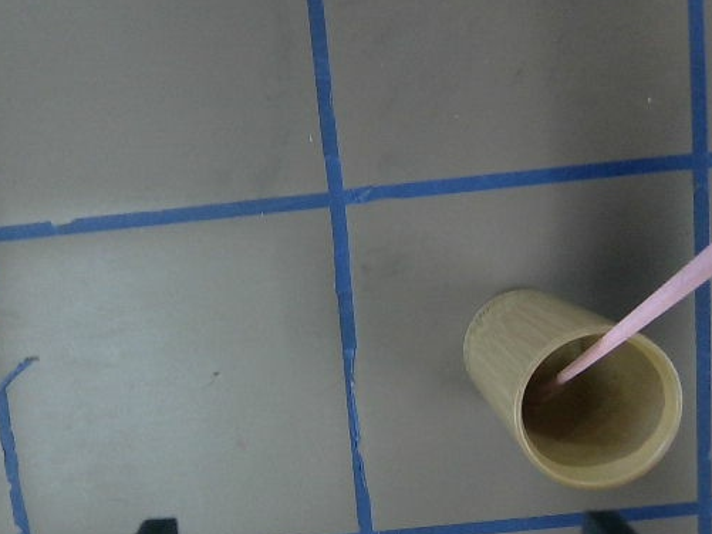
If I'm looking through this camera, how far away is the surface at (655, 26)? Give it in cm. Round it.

43 cm

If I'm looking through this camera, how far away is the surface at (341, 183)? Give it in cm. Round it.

44 cm

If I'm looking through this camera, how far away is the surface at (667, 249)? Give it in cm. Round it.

45 cm

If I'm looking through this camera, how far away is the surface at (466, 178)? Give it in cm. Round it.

44 cm

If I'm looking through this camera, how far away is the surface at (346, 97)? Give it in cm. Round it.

43 cm

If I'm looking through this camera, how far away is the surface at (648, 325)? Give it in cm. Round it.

45 cm

